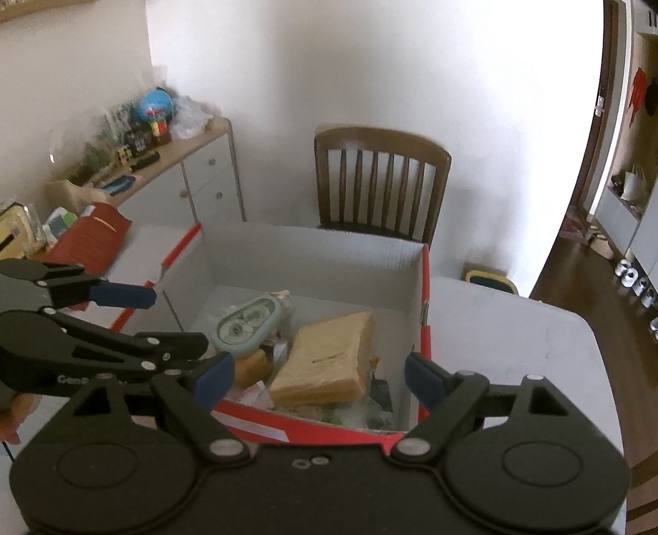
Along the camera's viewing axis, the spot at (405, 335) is 14.3 inches out.
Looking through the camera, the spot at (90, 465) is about 1.5 inches away.
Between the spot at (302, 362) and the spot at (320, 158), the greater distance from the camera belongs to the spot at (320, 158).
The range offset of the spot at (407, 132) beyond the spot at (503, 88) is 7.8 inches.
